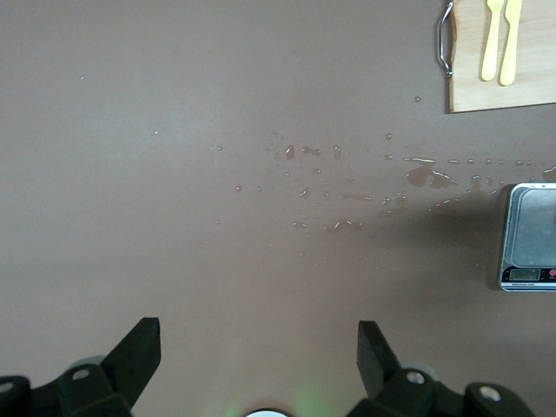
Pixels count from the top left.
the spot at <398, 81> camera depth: 58 centimeters
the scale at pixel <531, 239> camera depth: 59 centimeters
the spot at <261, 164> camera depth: 61 centimeters
